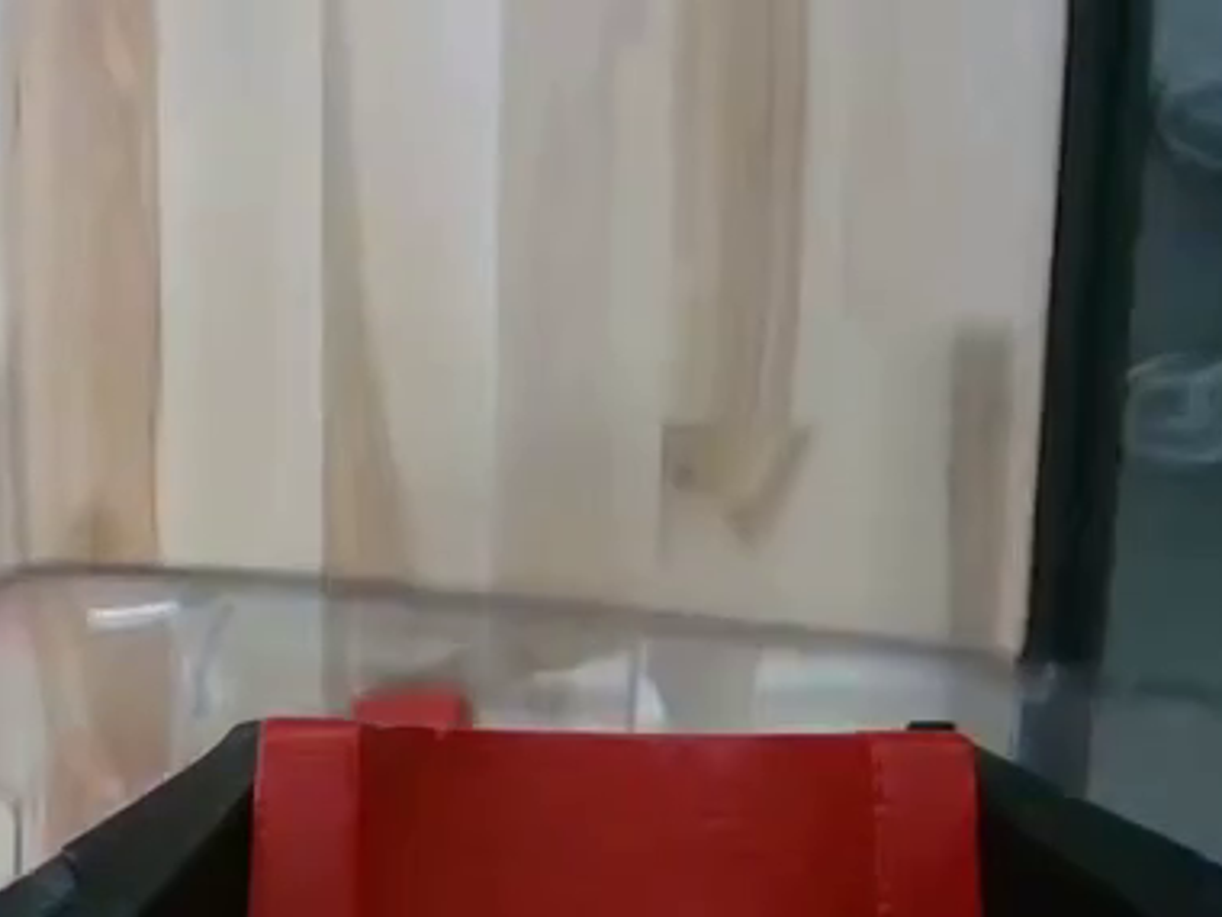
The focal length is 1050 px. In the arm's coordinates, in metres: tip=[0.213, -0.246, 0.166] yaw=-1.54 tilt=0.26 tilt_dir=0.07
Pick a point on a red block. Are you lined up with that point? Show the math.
Red block: pixel (615, 902)
Going straight down, the gripper lands at: (603, 770)
Error right in the image: about 0.000 m
Error up in the image: about -0.005 m
Image right, in the arm's axes = (cos(yaw), sin(yaw)) = (cos(-1.54), sin(-1.54)) = (0.031, -1.000)
Image up, in the arm's axes = (-sin(yaw), cos(yaw)) = (1.000, 0.031)
Move = error right * image right + error up * image up = 0.000 * (0.031, -1.000) + (-0.005) * (1.000, 0.031) = (-0.005, 0.000) m
Goal = tip + move = (0.213, -0.246) + (-0.005, 0.000) = (0.208, -0.246) m
Distance to move = sqrt((-0.005)^2 + 0.000^2) = 0.005 m
Lined up (within 0.02 m)? 0.005 < 0.02, so yes
